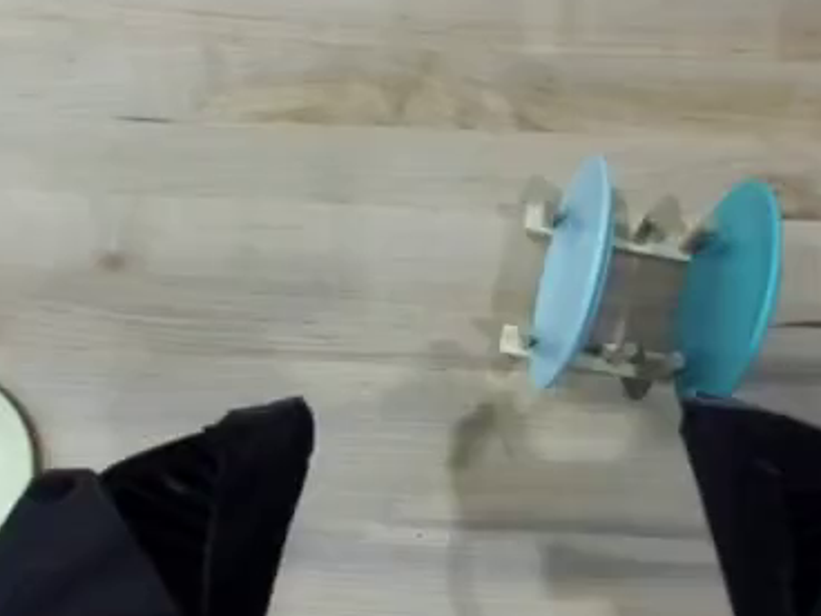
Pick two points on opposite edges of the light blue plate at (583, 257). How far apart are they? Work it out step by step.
Real size ≈ 10.6 cm
Edge pixels: (549, 385), (600, 158)
Size in the image = sqrt((600 - 549)^2 + (385 - 158)^2) = 233 px
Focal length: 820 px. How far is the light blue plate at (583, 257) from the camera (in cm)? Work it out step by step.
Depth = focal length * real size / size in the image = 820 * 10.6 / 233 = 37.3 cm
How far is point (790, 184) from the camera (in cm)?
45.9
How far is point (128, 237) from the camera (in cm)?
47.2
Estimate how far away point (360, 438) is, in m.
0.459
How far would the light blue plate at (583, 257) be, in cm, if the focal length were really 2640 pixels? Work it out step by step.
Depth = focal length * real size / size in the image = 2640 * 10.6 / 233 = 120.1 cm
